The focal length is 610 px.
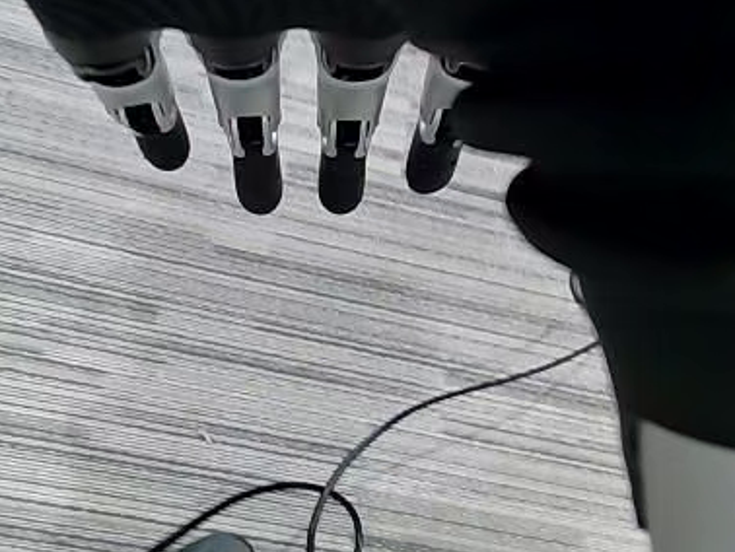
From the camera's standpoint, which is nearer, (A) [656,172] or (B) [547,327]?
(A) [656,172]

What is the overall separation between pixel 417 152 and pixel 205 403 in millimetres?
480

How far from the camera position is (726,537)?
0.072 meters

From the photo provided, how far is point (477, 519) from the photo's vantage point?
0.636 metres

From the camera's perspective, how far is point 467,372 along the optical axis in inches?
26.94

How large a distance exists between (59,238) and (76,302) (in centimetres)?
7.5

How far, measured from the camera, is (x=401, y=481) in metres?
0.625

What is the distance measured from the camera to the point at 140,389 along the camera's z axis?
0.584 m

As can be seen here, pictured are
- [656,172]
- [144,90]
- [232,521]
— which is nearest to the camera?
[656,172]

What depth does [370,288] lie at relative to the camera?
2.246 feet

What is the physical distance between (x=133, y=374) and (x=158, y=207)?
7.47 inches

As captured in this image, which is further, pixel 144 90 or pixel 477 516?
pixel 477 516

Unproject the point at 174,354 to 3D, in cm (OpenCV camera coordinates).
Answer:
(-19.7, 8.0, 60.2)

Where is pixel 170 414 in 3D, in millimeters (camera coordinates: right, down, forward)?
(-195, 137, 583)

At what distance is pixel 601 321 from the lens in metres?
0.071

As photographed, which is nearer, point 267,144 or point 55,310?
point 267,144

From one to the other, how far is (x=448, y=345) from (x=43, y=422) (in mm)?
421

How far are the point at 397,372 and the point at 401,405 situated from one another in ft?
0.115

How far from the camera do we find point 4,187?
2.052ft

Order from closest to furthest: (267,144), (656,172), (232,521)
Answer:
(656,172) → (267,144) → (232,521)

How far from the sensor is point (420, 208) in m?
0.740

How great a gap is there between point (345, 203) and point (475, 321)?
51.0 cm

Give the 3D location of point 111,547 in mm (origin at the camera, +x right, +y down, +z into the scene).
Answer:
(-233, 247, 535)
